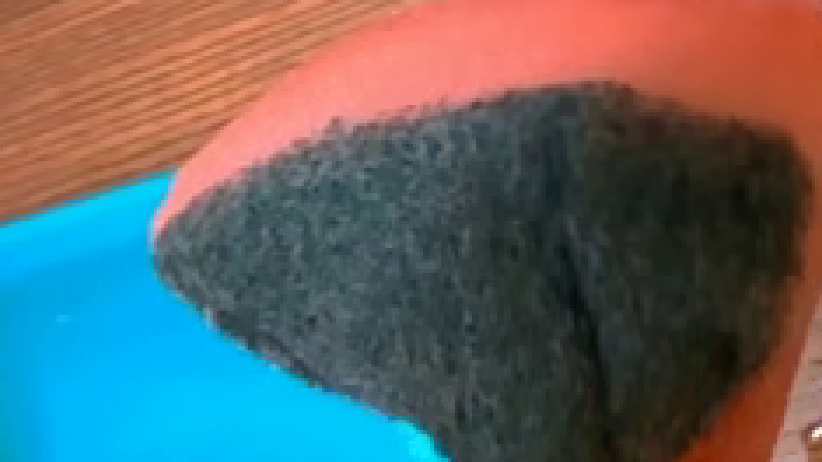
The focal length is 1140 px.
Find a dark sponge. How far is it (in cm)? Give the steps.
Location: (512, 260)
Opposite edges: (362, 123), (720, 404)
Apparent size = √((720 - 362)² + (404 - 123)²) = 455 px
Actual size ≈ 3.4 cm
Depth = focal length · actual size / apparent size = 1140 · 3.4 / 455 = 8.5 cm
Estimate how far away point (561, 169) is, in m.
0.083
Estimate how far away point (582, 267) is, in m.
0.082
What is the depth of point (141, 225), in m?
0.360
